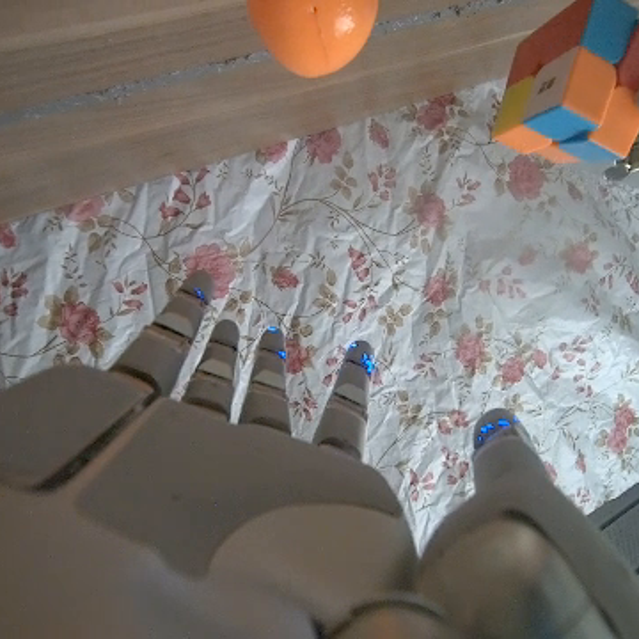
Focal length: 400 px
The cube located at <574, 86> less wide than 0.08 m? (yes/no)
yes
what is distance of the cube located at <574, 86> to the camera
The cube located at <574, 86> is at a depth of 0.175 m.
